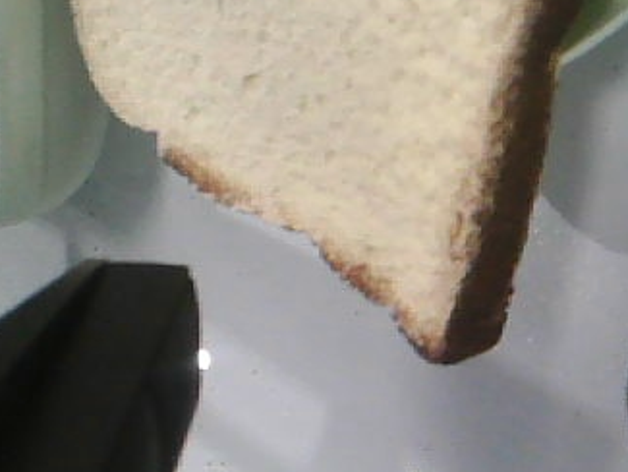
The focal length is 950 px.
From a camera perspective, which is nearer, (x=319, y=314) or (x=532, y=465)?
(x=532, y=465)

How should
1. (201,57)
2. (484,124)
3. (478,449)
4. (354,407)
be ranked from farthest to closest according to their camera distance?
(354,407), (478,449), (201,57), (484,124)

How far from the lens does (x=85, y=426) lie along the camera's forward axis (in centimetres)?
8.7

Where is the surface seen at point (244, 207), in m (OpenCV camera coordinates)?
(-0.014, -0.006, 0.202)

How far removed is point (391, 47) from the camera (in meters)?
0.16

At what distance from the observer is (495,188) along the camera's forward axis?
0.500ft

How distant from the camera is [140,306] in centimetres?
10.6

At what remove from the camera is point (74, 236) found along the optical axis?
35.7 cm

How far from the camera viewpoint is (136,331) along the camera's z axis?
0.10 meters

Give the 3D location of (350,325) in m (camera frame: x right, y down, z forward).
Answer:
(0.010, 0.023, 0.253)

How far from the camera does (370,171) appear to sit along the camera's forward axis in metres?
0.17

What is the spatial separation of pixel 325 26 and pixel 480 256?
2.09 inches

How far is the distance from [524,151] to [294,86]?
0.173ft

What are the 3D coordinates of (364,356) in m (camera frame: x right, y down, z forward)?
(0.013, 0.031, 0.252)

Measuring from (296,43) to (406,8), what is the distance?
0.03 metres

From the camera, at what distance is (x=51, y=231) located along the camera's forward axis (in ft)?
1.21

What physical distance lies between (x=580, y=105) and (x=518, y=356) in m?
0.06

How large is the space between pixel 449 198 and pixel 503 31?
0.097 ft

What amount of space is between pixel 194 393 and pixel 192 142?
10.7 cm

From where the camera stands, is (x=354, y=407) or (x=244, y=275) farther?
(x=244, y=275)

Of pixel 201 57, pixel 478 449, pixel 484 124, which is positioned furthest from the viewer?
pixel 478 449

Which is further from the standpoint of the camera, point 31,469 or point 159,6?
point 159,6

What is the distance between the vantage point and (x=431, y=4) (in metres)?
0.15
